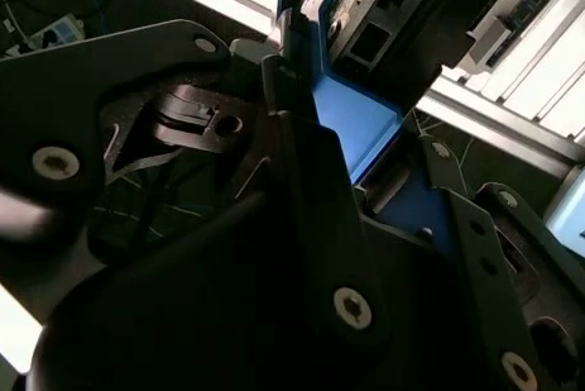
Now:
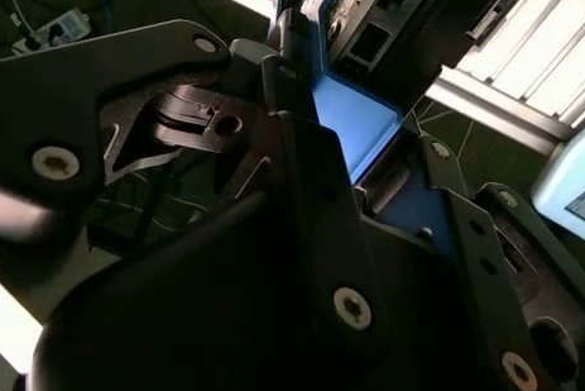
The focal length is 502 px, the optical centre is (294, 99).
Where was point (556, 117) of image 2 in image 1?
[571, 138]
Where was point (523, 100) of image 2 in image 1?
[536, 121]
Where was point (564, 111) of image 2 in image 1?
[579, 132]
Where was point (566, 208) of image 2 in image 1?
[582, 234]
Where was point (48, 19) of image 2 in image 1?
[42, 25]
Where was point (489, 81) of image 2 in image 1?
[500, 101]
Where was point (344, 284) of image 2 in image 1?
on the gripper
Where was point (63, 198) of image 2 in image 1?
on the gripper
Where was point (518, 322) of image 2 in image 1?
on the gripper
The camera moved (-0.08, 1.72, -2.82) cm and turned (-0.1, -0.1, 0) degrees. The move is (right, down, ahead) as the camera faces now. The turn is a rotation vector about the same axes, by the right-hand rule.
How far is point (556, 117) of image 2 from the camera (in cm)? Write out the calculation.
In image 1: (571, 138)
Lens distortion: small
Without the rotation = (571, 138) rotated by (0.1, 0.1, 0) degrees = (572, 137)
Parallax in y = 137 - 117 = 20 px
Pixels from centre = 137 - 99 = 38 px
Depth = (focal length * move down - pixels from centre * move ahead) / parallax = (502 * 1.72 - 38 * (-2.82)) / 20 = (863.44 - (-107.16)) / 20 = 970.6 / 20 = 48.5 cm
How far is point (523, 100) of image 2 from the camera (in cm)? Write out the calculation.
In image 1: (536, 121)
Lens distortion: small
Without the rotation = (536, 121) rotated by (0.1, 0.1, 0) degrees = (537, 120)
Parallax in y = 120 - 100 = 20 px
Pixels from centre = 120 - 99 = 21 px
Depth = (focal length * move down - pixels from centre * move ahead) / parallax = (502 * 1.72 - 21 * (-2.82)) / 20 = (863.44 - (-59.22)) / 20 = 922.66 / 20 = 46.1 cm
